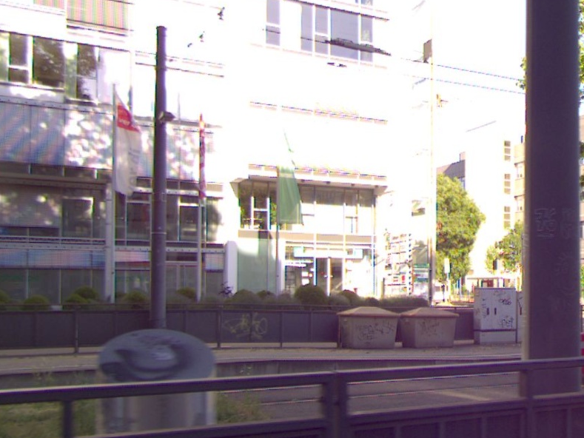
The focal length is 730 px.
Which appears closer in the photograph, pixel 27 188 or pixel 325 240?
pixel 27 188

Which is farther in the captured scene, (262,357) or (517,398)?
(262,357)

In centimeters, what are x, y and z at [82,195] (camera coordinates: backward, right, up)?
(-4522, -1141, 117)

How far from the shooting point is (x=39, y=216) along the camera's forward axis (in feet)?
129

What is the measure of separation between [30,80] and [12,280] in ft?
29.8

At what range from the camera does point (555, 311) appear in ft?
11.0

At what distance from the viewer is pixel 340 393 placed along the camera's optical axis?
999 cm

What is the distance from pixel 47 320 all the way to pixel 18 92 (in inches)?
946

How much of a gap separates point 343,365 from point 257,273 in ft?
97.4

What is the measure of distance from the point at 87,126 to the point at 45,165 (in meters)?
2.57

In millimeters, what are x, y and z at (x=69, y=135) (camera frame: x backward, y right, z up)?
(-38087, -10075, 3693)

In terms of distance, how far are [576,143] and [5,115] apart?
1448 inches

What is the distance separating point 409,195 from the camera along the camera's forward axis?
5065 centimetres

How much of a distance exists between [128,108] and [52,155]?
4.18 m

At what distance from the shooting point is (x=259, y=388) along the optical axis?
10617 millimetres

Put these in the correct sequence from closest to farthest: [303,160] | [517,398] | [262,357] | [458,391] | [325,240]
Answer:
[517,398]
[458,391]
[262,357]
[303,160]
[325,240]

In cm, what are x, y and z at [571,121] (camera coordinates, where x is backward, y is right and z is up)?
(-345, 137, 47)

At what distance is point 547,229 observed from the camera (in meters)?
3.45

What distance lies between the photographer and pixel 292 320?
1757 centimetres

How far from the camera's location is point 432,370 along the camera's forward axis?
1257 cm

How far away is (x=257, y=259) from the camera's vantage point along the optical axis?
1670 inches

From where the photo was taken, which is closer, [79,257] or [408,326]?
[408,326]

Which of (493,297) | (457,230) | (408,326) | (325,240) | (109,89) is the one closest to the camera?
(408,326)
